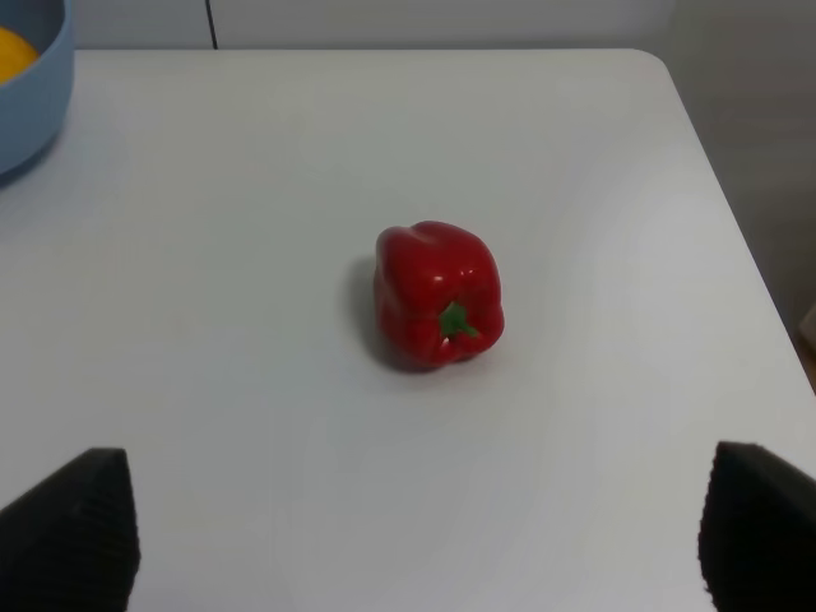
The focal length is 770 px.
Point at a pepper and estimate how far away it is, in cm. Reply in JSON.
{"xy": [436, 313], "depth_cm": 42.9}
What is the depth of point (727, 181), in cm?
85.9
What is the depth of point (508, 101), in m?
0.625
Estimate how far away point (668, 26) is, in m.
0.683
